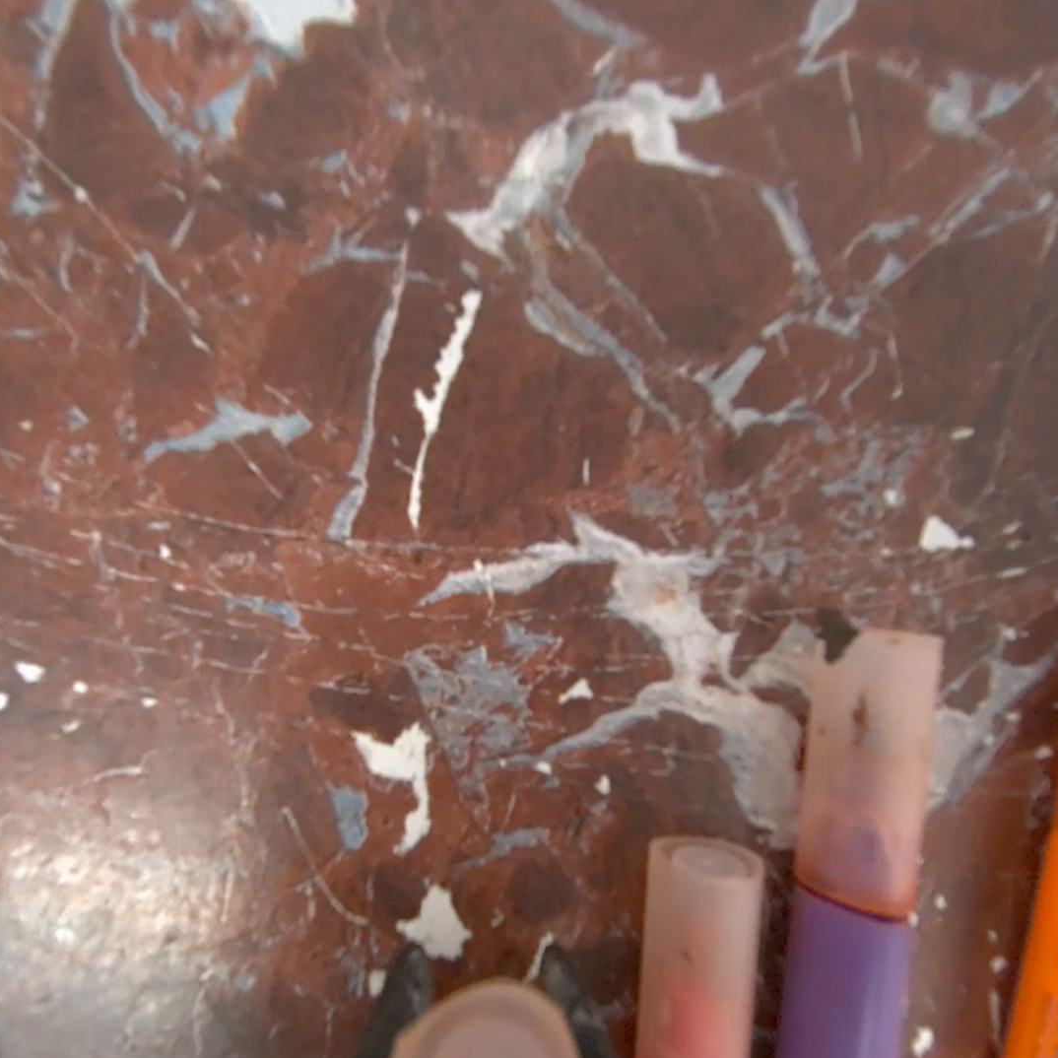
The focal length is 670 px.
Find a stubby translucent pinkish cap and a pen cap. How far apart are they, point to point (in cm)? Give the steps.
Stubby translucent pinkish cap: at (705, 875), depth ≈ 8.9 cm
Pen cap: at (876, 691), depth ≈ 9.0 cm
Offset in the image plane ≈ 3.3 cm
Depth offset = 9.0 − 8.9 = 0.1 cm
Distance = √(offset in the image plane² + depth offset²) = √(3.3² + 0.1²) = 3.3 cm
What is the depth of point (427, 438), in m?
0.09
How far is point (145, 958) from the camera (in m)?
0.09
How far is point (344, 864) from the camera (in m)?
0.10
